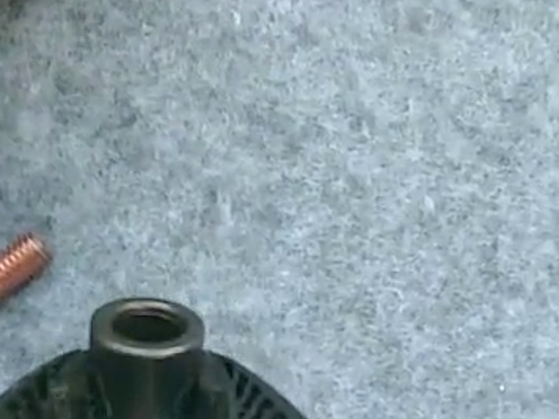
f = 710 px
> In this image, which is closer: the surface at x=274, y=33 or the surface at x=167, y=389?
The surface at x=167, y=389.
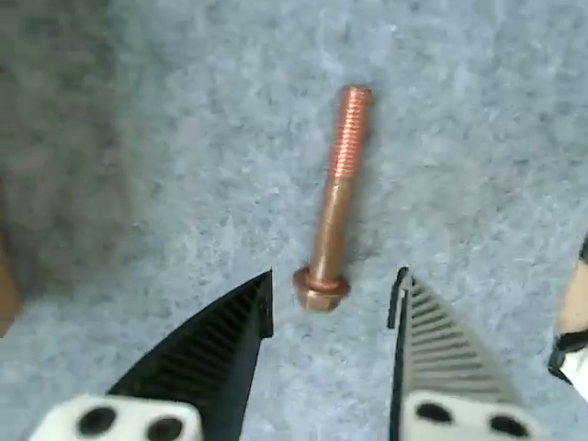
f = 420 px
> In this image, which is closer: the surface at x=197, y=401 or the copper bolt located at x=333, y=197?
The surface at x=197, y=401.
